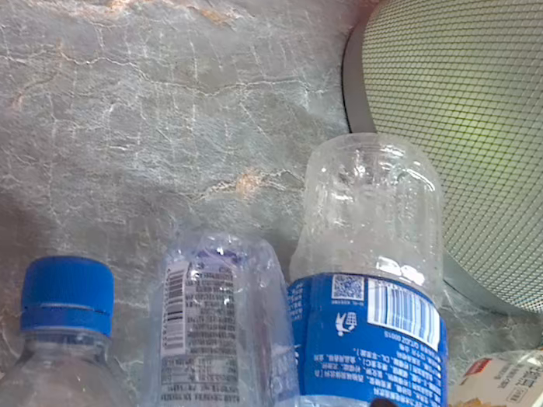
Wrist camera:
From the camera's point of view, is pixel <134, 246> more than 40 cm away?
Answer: No.
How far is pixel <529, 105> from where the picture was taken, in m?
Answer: ~0.285 m.
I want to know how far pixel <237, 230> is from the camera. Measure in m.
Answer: ~0.269 m.
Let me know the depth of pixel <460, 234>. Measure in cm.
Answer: ~33.9 cm.
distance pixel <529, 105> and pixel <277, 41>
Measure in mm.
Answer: ~133 mm.
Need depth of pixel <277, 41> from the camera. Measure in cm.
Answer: ~33.6 cm.
